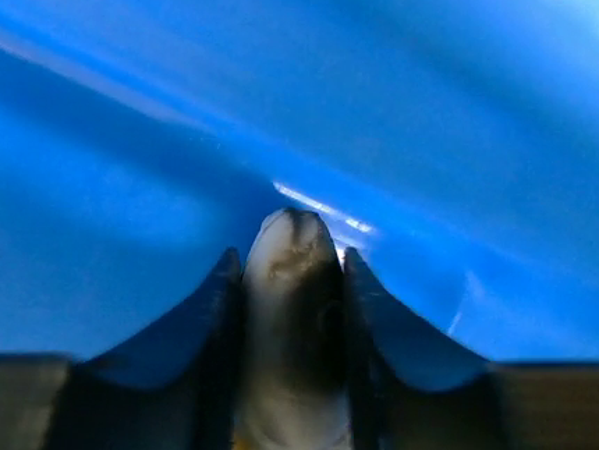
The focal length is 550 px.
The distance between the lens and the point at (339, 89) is 16.0 cm.
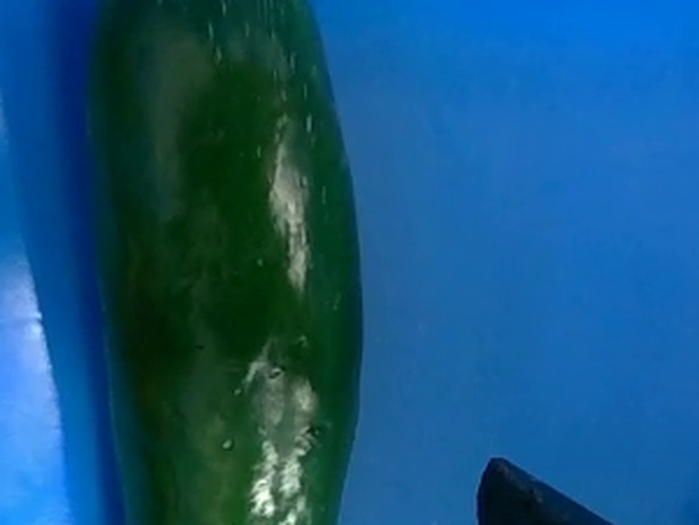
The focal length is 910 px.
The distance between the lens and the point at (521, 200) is 14.3 cm.
